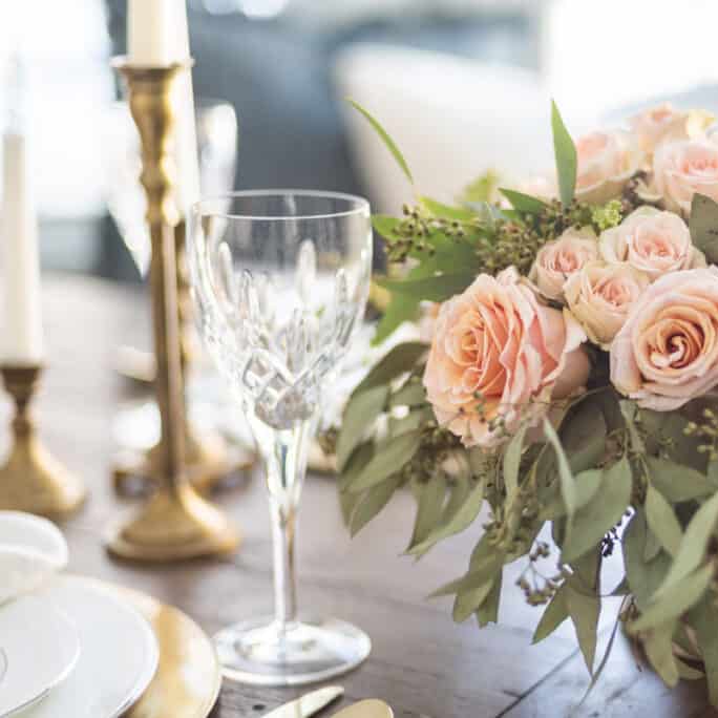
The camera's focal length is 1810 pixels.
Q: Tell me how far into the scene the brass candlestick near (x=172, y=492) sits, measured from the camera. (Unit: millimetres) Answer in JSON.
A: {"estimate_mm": 885}
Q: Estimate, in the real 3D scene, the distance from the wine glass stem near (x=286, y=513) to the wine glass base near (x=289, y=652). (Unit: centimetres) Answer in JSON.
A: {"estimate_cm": 5.9}
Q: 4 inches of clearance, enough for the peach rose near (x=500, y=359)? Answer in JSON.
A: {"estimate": true}
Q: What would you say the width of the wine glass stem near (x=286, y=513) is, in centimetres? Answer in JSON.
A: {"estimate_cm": 1.0}
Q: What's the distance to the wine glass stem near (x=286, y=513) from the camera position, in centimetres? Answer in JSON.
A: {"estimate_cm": 78.1}
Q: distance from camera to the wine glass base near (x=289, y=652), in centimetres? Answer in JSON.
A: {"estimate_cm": 76.8}
